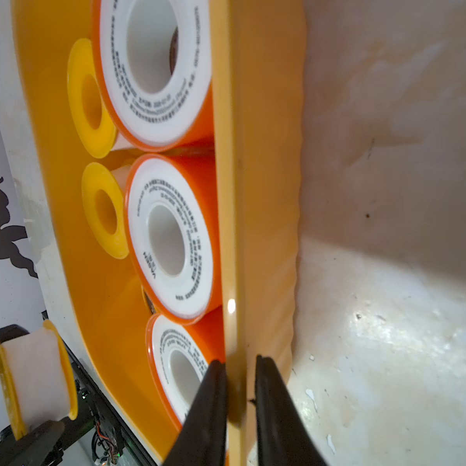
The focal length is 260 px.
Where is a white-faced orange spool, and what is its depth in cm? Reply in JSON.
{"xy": [170, 185], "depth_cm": 10.7}
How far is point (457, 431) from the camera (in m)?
0.107
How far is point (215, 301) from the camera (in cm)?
10.8
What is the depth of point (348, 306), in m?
0.125
